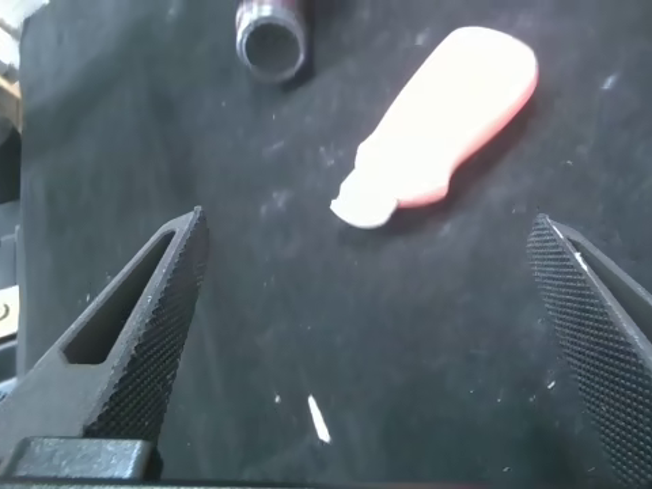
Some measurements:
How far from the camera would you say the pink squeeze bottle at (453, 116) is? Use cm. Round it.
The pink squeeze bottle at (453, 116) sits about 21cm away.

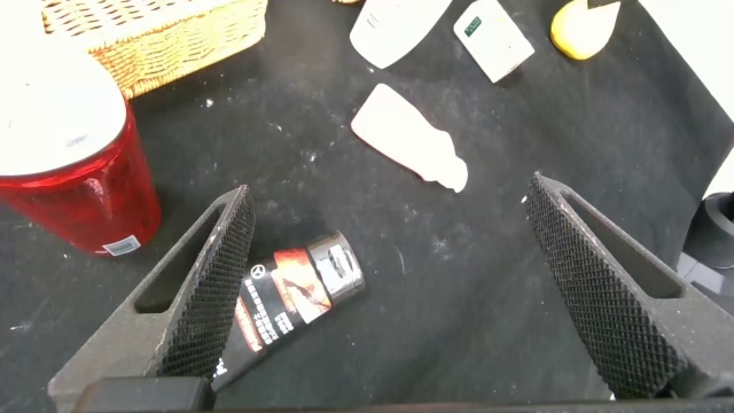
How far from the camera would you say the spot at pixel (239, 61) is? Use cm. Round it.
The spot at pixel (239, 61) sits about 31cm away.

